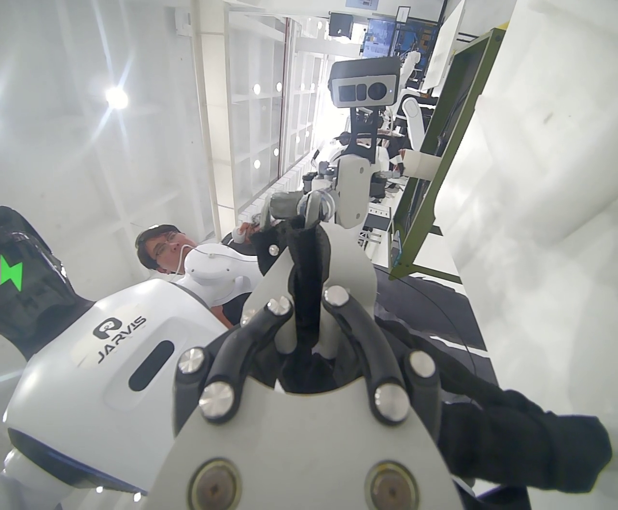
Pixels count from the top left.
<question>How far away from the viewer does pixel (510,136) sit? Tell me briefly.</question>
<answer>Estimated at 26.3 centimeters.</answer>
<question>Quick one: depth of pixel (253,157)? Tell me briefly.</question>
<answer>Roughly 537.3 centimeters.</answer>
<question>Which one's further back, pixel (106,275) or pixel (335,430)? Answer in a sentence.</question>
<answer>The farther one is pixel (106,275).</answer>
